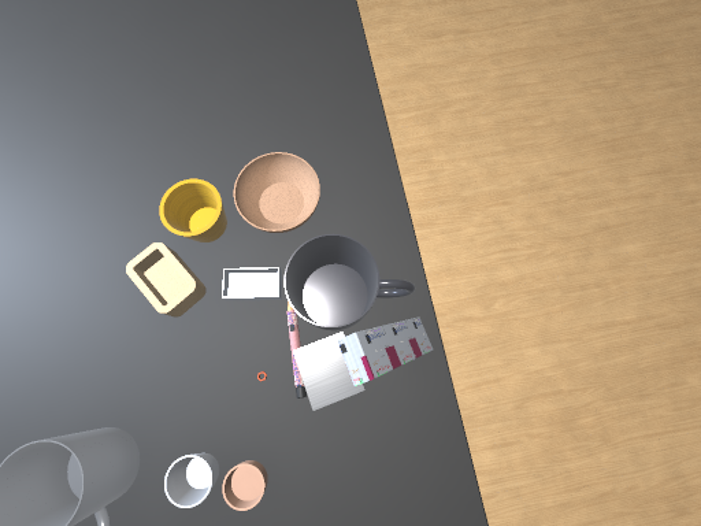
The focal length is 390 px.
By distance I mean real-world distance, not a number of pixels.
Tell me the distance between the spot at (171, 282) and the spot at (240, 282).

8.1 centimetres.

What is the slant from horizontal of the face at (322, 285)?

0°.

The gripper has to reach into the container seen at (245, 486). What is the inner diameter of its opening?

3.9 centimetres.

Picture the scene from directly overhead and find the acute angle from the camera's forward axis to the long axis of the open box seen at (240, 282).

89°.

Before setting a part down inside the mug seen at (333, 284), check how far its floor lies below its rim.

8.8 centimetres.

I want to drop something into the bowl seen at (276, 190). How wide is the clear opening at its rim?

10.0 centimetres.

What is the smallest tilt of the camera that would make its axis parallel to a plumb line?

15°.

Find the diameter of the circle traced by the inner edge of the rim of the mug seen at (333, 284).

9.3 centimetres.

